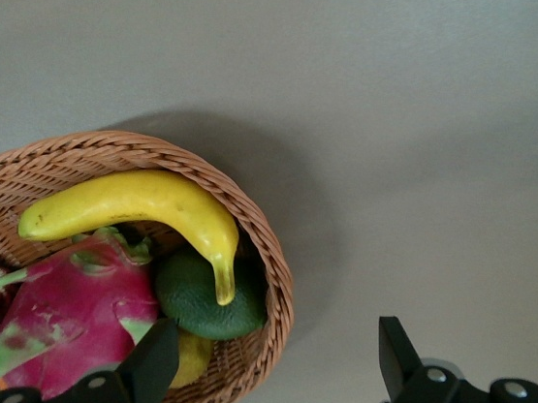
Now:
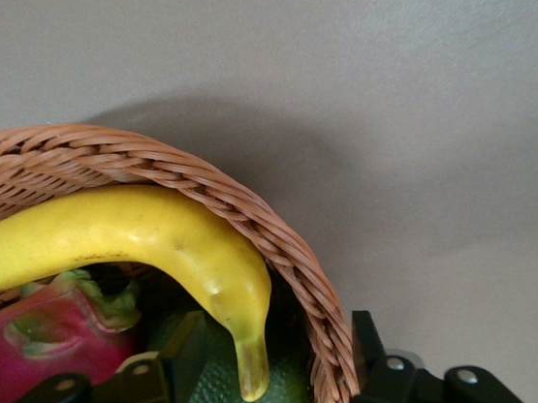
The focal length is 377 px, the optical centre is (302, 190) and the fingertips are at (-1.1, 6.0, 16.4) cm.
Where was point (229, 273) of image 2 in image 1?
[211, 226]
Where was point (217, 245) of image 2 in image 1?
[204, 208]
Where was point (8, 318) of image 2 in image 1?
[70, 252]
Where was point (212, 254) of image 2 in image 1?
[201, 214]
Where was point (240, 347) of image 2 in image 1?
[216, 271]
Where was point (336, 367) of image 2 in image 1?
[278, 289]
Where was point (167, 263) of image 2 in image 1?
[172, 220]
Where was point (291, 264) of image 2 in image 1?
[249, 221]
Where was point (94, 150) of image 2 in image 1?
[129, 147]
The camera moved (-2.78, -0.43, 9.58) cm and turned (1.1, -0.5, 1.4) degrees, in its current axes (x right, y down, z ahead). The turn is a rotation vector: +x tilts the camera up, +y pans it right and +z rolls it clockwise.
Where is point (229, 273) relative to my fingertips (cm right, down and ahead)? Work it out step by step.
Same point in image 1: (211, 226)
Lens distortion: small
With the camera's turn undone = (211, 226) rotated by (-1.1, 0.5, -1.4) degrees = (215, 235)
Parallax in y = 235 − 273 = -38 px
Pixels from centre = 235 − 190 = 45 px
Depth = (focal length × move down − pixels from centre × move ahead) ÷ parallax = (377 × (-0.43) − 45 × 9.58) ÷ (-38) = (-162.11 − 431.1) ÷ (-38) = -593.21 ÷ (-38) = 15.6 cm
Right of the camera = (x − centre x) × depth ÷ focal length = (229 − 302) × 15.6 ÷ 377 = -3.0 cm
Down from the camera = (y − centre y) × depth ÷ focal length = (273 − 190) × 15.6 ÷ 377 = 3.4 cm
From the fingertips = (right, down, depth) − fingertips = (-3.0, 3.4, 15.6) − (-1.1, 6.0, 16.4) = (-1.9, -2.6, -0.8) cm
Is that point where the fingertips would close? no
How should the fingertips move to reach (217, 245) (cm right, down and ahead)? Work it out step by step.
Same point in image 1: (204, 208)
Lens distortion: small
With the camera's turn undone = (204, 208) rotated by (-1.1, 0.5, -1.4) degrees = (208, 218)
Parallax in y = 218 − 245 = -27 px
Pixels from centre = 218 − 190 = 28 px
Depth = (focal length × move down − pixels from centre × move ahead) ÷ parallax = (377 × (-0.43) − 28 × 9.58) ÷ (-27) = (-162.11 − 268.24) ÷ (-27) = -430.35 ÷ (-27) = 15.9 cm
Right of the camera = (x − centre x) × depth ÷ focal length = (217 − 302) × 15.9 ÷ 377 = -3.6 cm
Down from the camera = (y − centre y) × depth ÷ focal length = (245 − 190) × 15.9 ÷ 377 = 2.3 cm
From the fingertips = (right, down, depth) − fingertips = (-3.6, 2.3, 15.9) − (-1.1, 6.0, 16.4) = (-2.5, -3.7, -0.5) cm
Is that point where the fingertips would close? no
